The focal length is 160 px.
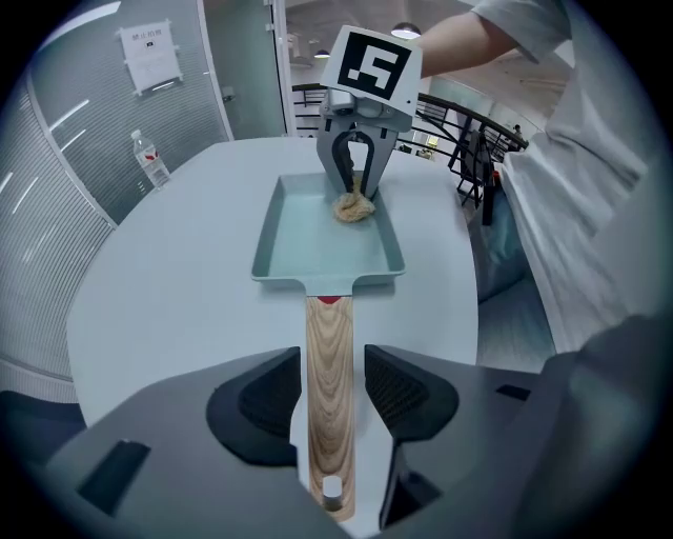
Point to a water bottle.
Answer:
(147, 160)

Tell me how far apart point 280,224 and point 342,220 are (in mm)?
91

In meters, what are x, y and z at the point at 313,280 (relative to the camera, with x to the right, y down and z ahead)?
(-0.018, 0.010, 0.138)

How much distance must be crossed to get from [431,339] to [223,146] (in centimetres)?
85.4

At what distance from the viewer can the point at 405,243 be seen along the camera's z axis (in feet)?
0.698

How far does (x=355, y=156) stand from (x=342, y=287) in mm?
374

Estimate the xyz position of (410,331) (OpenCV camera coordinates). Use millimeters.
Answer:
(82, 67, 153)

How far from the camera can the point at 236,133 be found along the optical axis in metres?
1.451

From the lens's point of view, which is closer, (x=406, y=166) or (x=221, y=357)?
(x=221, y=357)

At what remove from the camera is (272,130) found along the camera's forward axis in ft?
5.018

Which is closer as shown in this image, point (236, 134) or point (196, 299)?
point (196, 299)

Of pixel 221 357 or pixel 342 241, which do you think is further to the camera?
pixel 342 241

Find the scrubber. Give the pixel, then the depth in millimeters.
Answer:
[353, 207], 200 millimeters

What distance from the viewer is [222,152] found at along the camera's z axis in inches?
16.87

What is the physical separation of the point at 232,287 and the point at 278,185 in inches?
6.67

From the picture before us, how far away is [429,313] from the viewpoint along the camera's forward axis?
162mm

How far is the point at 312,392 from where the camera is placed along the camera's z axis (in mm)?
96

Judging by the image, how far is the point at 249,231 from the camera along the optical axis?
0.222 meters

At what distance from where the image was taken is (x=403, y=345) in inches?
5.72
